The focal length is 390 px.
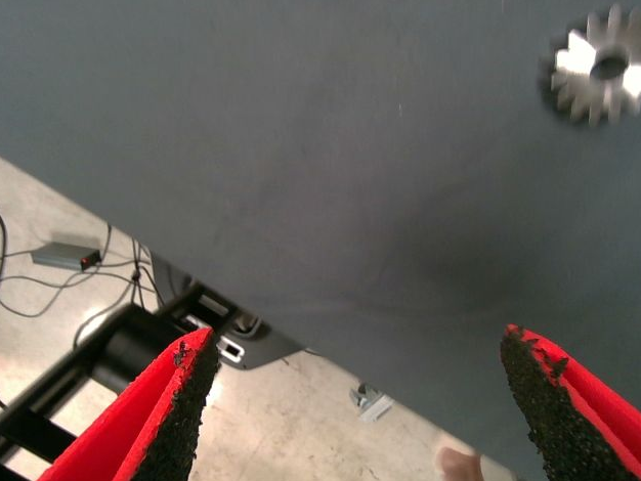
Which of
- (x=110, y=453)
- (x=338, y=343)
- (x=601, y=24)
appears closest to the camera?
(x=110, y=453)

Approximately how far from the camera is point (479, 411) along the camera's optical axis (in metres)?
0.33

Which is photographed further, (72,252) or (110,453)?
(72,252)

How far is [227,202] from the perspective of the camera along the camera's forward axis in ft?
1.00

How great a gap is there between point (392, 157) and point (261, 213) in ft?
0.35

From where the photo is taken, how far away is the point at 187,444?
7.8 cm

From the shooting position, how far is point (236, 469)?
1769 millimetres

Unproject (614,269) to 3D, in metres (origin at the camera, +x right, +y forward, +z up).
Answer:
(0.198, 0.258, -0.020)

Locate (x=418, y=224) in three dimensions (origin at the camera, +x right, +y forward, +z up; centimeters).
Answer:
(6.9, 27.8, 1.1)

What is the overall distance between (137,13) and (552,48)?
25.4 cm

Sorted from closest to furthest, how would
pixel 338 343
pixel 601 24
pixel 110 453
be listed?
pixel 110 453 < pixel 601 24 < pixel 338 343

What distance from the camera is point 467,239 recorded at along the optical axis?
0.897ft

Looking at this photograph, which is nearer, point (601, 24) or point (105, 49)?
point (601, 24)

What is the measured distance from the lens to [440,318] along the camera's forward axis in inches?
12.03

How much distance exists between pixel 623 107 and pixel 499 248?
0.11 m

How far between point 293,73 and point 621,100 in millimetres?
188

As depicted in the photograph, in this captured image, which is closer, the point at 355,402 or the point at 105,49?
the point at 105,49

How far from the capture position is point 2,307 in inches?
68.48

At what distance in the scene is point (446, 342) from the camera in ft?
1.03

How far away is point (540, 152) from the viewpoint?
0.23m

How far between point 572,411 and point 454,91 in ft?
0.66

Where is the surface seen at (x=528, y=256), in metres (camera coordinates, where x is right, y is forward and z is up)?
(0.144, 0.268, -0.011)

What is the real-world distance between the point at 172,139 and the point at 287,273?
0.442 ft
